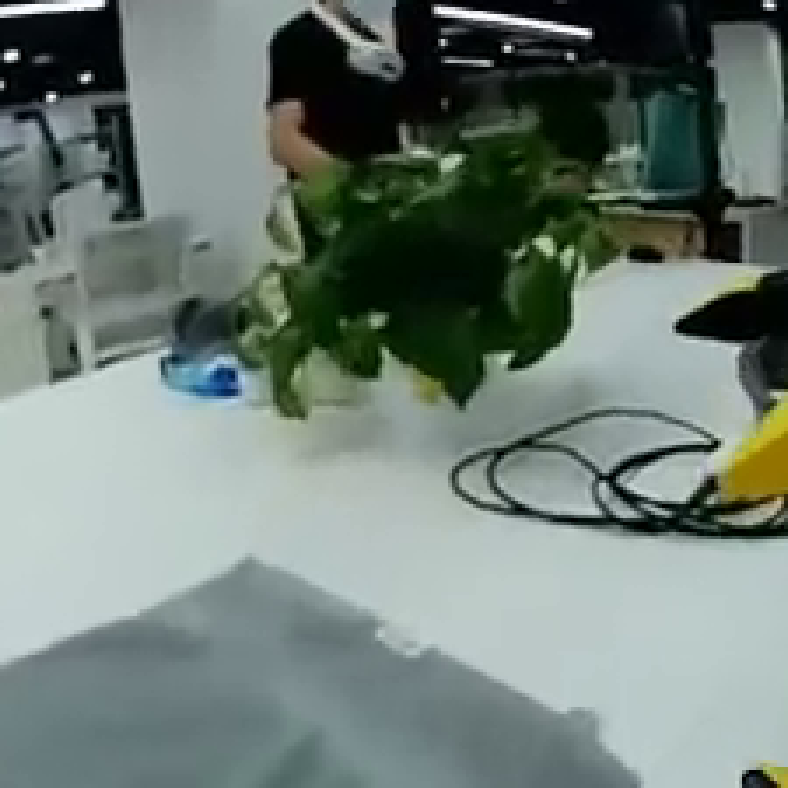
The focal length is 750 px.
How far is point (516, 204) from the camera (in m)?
0.651
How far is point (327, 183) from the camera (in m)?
0.751
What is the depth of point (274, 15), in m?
3.025
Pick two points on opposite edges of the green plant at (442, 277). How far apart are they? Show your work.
True span ~ 39.3 cm
Opposite edges: (244, 326), (608, 237)
Span in the image = sqrt((608 - 244)**2 + (326 - 237)**2) = 375 px
